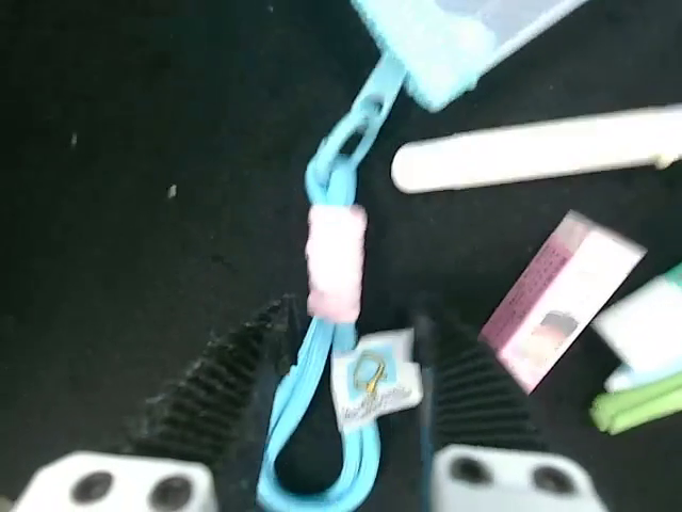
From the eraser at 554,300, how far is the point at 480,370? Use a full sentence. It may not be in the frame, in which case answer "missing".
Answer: The real-world distance between the eraser at 554,300 and the point at 480,370 is approximately 4.3 cm.
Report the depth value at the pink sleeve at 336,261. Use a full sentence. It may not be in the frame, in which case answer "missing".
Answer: The z-distance from the camera to the pink sleeve at 336,261 is 13.2 cm.
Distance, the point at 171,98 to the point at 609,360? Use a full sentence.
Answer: The straight-line distance between the point at 171,98 and the point at 609,360 is 15.3 cm.
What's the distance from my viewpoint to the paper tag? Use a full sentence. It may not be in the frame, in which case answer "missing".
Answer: The distance from the camera to the paper tag is 14.7 cm.
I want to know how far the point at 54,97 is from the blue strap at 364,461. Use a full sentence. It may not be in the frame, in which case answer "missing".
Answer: The blue strap at 364,461 lies at a distance from the point at 54,97 of about 14.2 cm.
